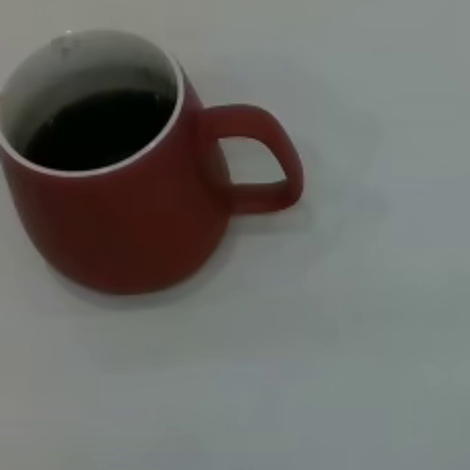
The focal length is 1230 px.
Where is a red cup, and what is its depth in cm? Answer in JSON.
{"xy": [125, 184], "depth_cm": 49.4}
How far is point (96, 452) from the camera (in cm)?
53.7
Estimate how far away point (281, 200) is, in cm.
57.0
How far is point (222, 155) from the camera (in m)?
0.559
